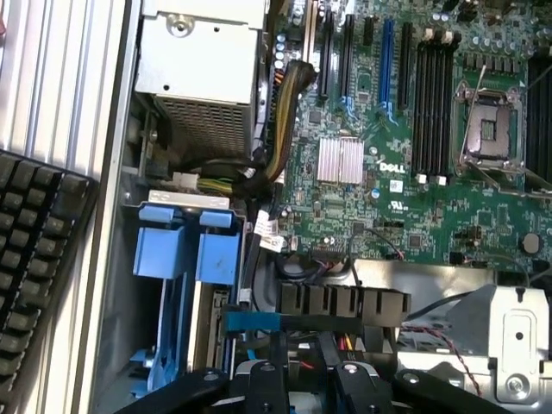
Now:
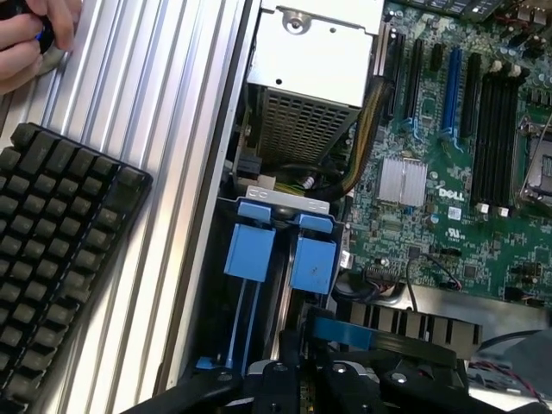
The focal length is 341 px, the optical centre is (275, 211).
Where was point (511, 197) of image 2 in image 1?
[451, 165]
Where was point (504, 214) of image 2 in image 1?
[443, 182]
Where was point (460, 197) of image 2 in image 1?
[401, 170]
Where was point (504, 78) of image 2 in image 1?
[437, 46]
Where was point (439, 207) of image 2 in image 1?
[380, 181]
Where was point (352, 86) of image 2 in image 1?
[239, 83]
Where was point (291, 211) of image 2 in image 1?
[196, 209]
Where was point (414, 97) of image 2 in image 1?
[347, 75]
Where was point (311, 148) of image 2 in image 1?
[234, 141]
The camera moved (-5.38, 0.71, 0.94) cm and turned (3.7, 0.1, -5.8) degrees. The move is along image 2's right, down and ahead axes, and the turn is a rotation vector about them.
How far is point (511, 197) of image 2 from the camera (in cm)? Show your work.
Same point in image 1: (451, 165)
Lens distortion: small
With the camera's turn undone = (451, 165) rotated by (-3.7, -0.1, 5.8) degrees = (452, 205)
Disparity in x = 452 − 511 = -59 px
Pixels from centre = 452 − 275 = 177 px
Depth = (focal length × move right − pixels from centre × move ahead) / disparity = (341 × (-5.38) − 177 × 0.94) / (-59) = (-1834.58 − 166.38) / (-59) = -2000.96 / (-59) = 33.9 cm
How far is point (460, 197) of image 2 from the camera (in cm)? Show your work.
Same point in image 1: (401, 170)
Lens distortion: small
With the camera's turn undone = (401, 170) rotated by (-3.7, -0.1, 5.8) degrees = (402, 205)
Disparity in x = 402 − 460 = -58 px
Pixels from centre = 402 − 275 = 127 px
Depth = (focal length × move right − pixels from centre × move ahead) / disparity = (341 × (-5.38) − 127 × 0.94) / (-58) = (-1834.58 − 119.38) / (-58) = -1953.96 / (-58) = 33.7 cm
